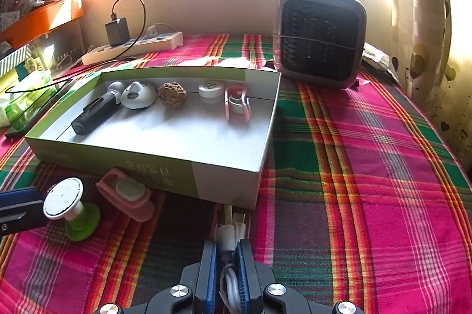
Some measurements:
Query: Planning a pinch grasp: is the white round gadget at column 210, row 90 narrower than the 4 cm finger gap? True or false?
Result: true
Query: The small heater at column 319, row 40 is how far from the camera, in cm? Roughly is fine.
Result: about 21 cm
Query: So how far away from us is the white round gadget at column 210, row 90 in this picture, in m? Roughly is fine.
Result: about 0.21 m
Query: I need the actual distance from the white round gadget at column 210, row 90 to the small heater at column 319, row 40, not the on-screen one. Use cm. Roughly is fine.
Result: about 15 cm
